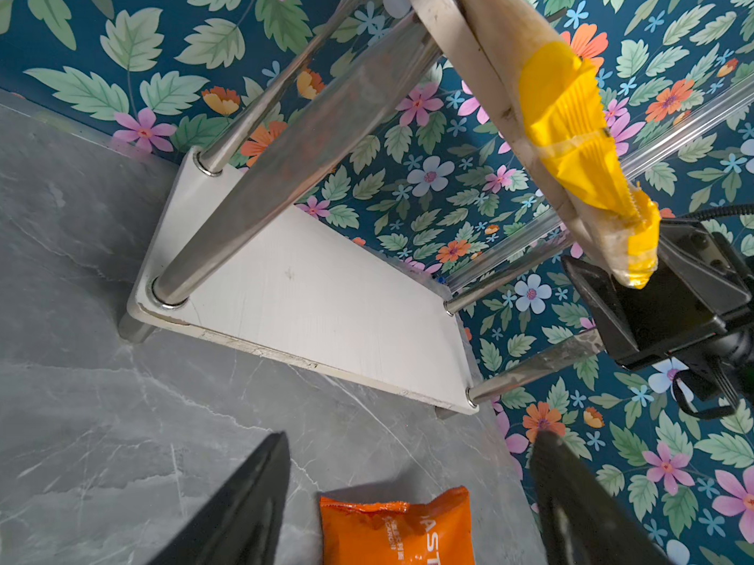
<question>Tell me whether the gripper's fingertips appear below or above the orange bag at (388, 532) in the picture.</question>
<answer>Above.</answer>
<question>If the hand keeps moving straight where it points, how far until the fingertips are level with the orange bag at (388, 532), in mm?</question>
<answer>137 mm.</answer>
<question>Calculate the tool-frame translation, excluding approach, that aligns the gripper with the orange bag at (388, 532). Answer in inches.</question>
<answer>Left 1.2 in, down 12.4 in.</answer>
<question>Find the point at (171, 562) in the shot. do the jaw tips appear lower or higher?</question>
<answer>Higher.</answer>
